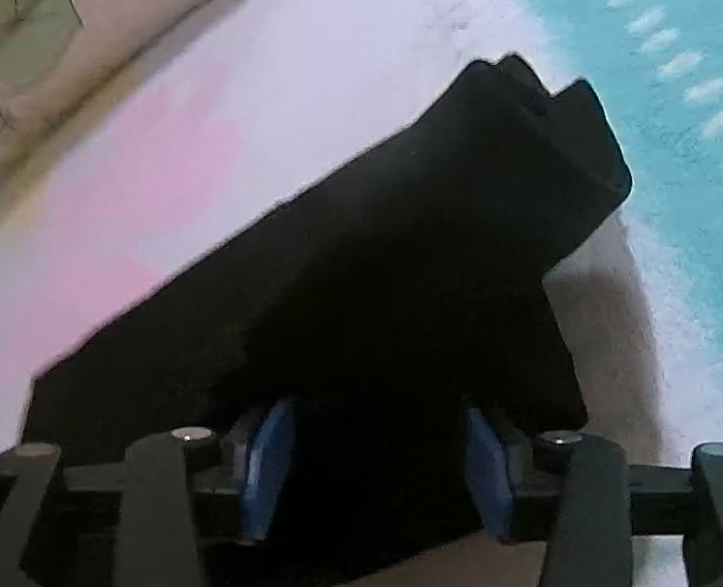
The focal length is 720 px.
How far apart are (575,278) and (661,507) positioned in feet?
0.480

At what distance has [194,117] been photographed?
476 millimetres

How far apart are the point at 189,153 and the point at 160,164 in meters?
0.036

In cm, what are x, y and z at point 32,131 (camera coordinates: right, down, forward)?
(-33.7, -16.1, 67.4)

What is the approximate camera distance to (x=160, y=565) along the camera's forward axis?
0.218 feet

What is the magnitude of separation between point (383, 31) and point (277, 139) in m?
0.083

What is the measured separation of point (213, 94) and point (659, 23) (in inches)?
12.36

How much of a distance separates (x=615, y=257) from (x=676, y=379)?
0.158 feet

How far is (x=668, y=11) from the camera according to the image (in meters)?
0.255

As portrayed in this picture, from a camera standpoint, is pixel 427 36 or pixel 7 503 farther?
pixel 427 36

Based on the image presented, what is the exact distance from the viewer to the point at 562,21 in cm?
29.2

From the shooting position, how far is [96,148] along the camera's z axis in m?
0.577

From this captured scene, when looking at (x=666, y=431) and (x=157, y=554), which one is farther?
(x=666, y=431)

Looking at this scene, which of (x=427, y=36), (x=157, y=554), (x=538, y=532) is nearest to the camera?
(x=157, y=554)

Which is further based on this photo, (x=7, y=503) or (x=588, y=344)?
(x=588, y=344)

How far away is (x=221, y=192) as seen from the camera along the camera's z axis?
0.400 m

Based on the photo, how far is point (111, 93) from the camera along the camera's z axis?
0.627m

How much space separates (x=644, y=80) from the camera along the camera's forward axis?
0.808 feet

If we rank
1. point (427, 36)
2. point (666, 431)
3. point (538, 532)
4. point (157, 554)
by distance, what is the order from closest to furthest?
point (157, 554)
point (538, 532)
point (666, 431)
point (427, 36)

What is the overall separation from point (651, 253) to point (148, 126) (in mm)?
416

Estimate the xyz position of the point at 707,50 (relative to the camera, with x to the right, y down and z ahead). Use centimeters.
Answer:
(12.7, -8.8, 23.4)

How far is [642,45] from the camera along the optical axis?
0.840 ft

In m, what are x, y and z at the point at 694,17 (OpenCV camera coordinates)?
(0.129, -0.105, 0.245)
